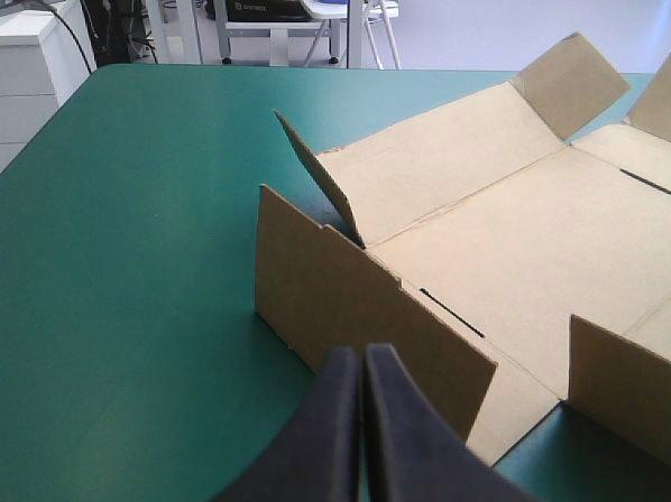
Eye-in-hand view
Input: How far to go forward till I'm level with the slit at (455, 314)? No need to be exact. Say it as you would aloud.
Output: two hundred forty-seven millimetres
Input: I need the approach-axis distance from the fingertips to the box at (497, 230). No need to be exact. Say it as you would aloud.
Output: three hundred forty-five millimetres
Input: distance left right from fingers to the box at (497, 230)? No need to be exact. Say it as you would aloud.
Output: one hundred twenty-four millimetres to the right
